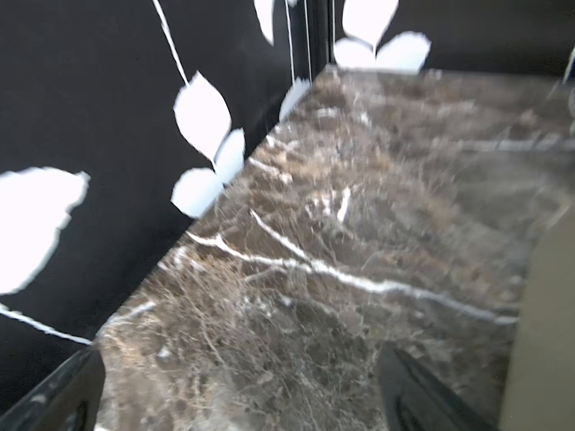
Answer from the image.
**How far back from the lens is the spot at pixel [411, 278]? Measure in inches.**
The spot at pixel [411, 278] appears at a camera distance of 9 in.

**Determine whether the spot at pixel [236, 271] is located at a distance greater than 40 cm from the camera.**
no

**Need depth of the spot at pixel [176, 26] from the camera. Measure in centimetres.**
Relative to the camera, the spot at pixel [176, 26] sits at a depth of 25 cm.

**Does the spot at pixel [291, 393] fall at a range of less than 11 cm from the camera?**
no

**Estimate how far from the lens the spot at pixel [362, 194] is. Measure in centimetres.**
From where the picture was taken, the spot at pixel [362, 194] is about 29 cm away.

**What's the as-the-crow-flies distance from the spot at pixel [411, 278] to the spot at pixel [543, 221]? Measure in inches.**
The spot at pixel [411, 278] and the spot at pixel [543, 221] sit about 4 in from each other.

